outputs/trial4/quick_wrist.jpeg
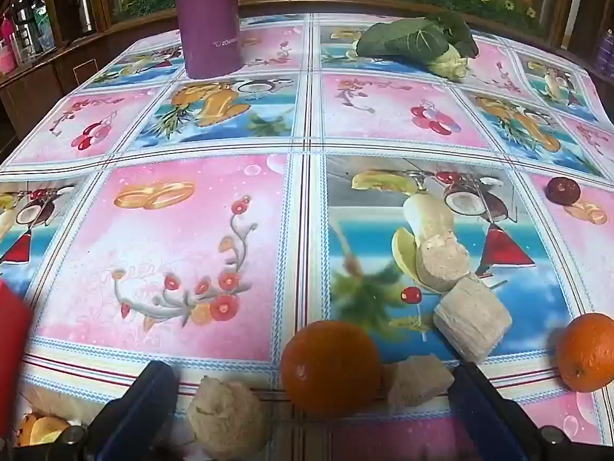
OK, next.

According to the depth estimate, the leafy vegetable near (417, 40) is 10.9 inches from the camera.
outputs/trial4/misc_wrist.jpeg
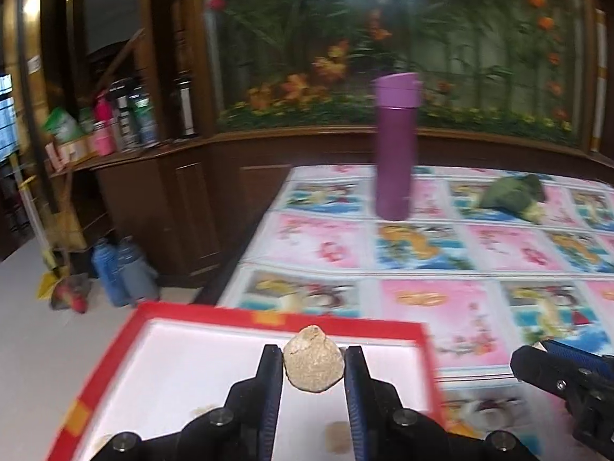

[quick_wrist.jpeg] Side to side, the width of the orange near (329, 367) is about 1.2 inches.
